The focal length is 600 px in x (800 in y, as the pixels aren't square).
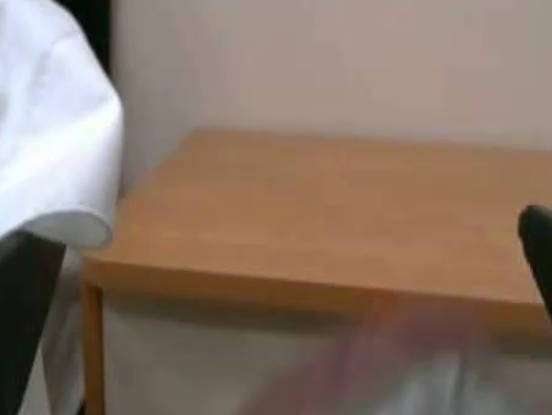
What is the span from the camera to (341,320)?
33.7 centimetres

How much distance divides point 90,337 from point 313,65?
36.8 cm

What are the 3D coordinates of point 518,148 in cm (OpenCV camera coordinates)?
(24.8, -4.5, 62.5)

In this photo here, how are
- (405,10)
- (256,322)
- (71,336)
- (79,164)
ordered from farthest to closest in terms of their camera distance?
(405,10) > (71,336) > (256,322) > (79,164)

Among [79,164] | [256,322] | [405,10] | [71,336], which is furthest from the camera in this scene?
[405,10]

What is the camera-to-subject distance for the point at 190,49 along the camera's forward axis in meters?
0.649

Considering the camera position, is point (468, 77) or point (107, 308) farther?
point (468, 77)

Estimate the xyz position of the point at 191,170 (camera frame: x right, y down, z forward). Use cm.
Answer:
(-7.0, -2.3, 49.6)

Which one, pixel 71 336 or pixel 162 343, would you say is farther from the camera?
pixel 71 336

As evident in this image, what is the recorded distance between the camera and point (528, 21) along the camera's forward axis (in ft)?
2.019

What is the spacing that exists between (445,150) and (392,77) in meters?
0.084

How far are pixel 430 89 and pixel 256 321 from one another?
369mm

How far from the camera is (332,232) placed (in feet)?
1.250

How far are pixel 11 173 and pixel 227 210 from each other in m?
0.312

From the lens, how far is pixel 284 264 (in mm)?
334

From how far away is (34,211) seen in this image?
0.091 m

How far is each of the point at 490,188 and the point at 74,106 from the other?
1.438 ft

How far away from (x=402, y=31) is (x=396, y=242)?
0.991 feet

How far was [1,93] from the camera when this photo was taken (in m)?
0.105

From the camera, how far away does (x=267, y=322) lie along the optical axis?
34.3cm

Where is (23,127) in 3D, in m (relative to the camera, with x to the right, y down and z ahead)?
(-0.044, -0.011, 0.102)

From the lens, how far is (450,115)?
63.9 cm
